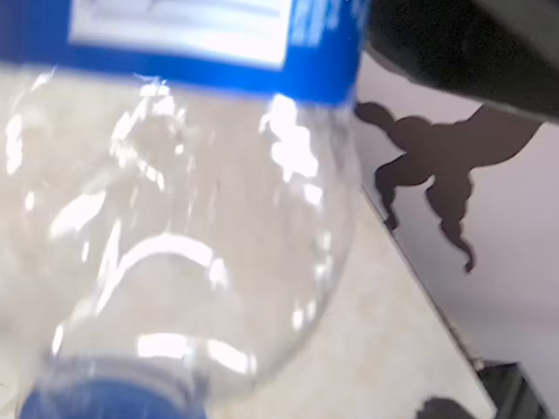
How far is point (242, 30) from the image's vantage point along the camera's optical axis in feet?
0.204

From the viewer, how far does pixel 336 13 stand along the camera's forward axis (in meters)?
0.068

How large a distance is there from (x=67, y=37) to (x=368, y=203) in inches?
24.04

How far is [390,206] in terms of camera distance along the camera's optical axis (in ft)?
2.432

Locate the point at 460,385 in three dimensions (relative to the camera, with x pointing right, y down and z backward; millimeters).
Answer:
(163, 151, -656)

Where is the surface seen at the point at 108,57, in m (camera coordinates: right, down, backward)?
(-0.018, -0.015, -0.059)

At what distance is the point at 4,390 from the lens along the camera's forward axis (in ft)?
1.086

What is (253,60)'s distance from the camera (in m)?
0.064

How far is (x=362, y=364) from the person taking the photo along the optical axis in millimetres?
565

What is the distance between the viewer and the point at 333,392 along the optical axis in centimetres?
52.6

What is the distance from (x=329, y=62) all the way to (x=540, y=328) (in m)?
0.699

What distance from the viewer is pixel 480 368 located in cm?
74.3

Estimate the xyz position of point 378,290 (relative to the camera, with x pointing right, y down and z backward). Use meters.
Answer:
(0.087, 0.067, -0.620)

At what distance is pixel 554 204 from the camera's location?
0.651 metres
